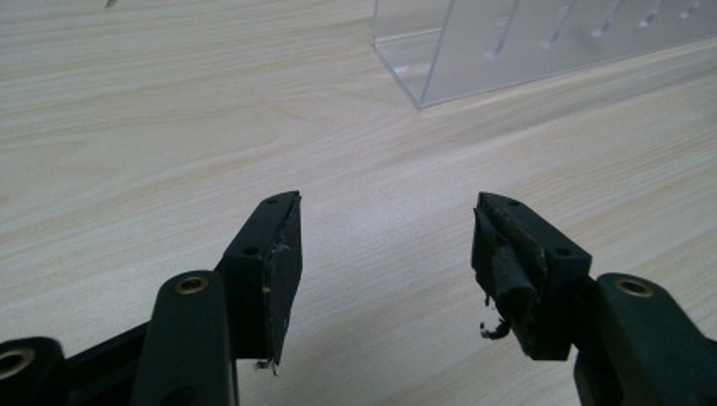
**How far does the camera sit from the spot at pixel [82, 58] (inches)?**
8.0 inches

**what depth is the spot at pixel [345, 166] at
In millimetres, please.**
177 millimetres

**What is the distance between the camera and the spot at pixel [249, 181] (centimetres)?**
16.6 centimetres

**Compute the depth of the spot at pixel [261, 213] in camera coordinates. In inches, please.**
3.5 inches

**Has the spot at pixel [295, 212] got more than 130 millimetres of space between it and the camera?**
No

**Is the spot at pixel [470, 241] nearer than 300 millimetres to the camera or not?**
Yes

